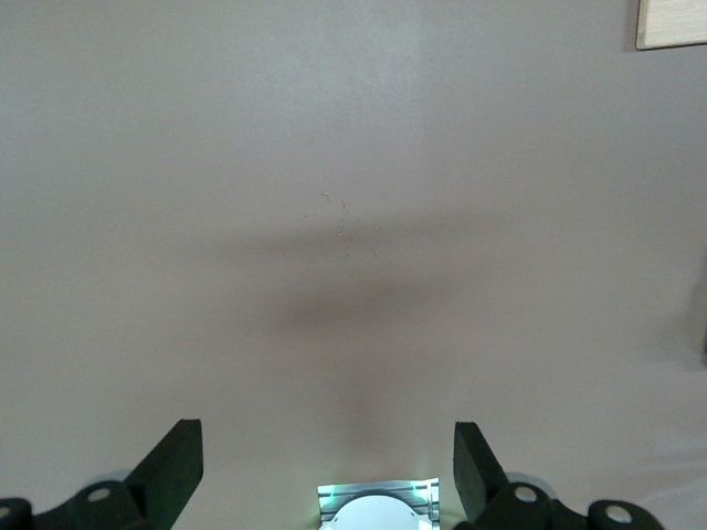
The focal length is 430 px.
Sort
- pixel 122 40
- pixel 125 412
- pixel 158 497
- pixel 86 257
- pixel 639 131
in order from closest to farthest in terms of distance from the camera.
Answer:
pixel 158 497, pixel 122 40, pixel 639 131, pixel 86 257, pixel 125 412

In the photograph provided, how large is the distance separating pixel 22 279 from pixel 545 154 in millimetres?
692

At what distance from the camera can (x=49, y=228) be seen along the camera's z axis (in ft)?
1.770

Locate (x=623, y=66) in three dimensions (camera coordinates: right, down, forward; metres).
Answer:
(0.310, -0.236, 0.493)

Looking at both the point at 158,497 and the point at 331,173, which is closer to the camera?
the point at 158,497

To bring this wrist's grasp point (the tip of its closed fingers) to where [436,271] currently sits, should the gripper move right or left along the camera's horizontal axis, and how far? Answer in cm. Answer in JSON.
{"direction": "right", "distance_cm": 11.6}

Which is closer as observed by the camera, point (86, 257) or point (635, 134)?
point (635, 134)

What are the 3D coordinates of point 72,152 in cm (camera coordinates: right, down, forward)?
(-34.3, -14.1, 51.1)

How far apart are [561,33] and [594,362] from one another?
442mm

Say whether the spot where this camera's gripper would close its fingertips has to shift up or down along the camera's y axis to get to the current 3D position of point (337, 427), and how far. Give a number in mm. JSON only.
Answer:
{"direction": "down", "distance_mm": 177}

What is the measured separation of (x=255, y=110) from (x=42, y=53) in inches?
9.51

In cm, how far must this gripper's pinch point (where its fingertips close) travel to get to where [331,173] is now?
40.4

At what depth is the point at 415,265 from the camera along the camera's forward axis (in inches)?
22.29

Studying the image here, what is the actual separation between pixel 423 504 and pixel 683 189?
1.960 feet

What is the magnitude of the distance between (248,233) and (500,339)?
1.235ft

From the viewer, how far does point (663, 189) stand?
0.540 m

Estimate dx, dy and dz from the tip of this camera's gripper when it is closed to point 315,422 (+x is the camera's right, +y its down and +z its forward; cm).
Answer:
(-5.2, 16.7, 47.9)

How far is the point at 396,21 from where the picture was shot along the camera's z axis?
1.553 feet

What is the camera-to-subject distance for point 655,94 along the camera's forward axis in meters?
0.503

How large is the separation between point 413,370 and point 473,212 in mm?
239

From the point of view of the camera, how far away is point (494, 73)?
0.493 metres

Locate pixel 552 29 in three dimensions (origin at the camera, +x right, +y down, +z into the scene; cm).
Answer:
(22.1, -27.1, 47.8)

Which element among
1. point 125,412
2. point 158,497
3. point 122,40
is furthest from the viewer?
point 125,412

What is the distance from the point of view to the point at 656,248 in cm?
56.5

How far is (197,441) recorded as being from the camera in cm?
14.8

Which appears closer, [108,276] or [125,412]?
[108,276]

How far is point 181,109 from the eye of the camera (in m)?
0.498
